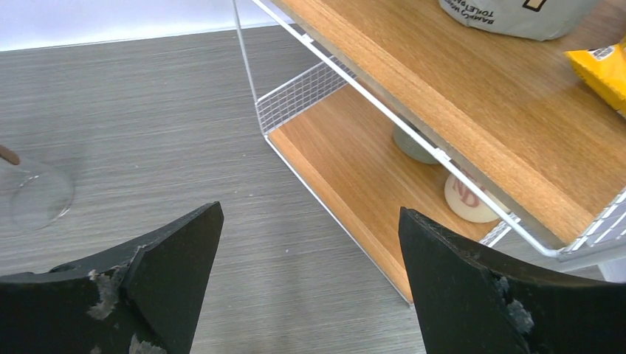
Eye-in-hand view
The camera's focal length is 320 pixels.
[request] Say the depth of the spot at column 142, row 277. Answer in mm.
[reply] About 83mm.
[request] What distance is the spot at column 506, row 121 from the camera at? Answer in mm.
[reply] About 175mm.
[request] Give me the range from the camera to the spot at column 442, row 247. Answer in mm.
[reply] About 99mm.
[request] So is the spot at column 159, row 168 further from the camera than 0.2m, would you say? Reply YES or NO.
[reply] YES.
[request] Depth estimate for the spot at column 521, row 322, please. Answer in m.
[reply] About 0.062m.
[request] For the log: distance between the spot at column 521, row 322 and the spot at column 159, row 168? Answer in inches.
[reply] About 18.7in.
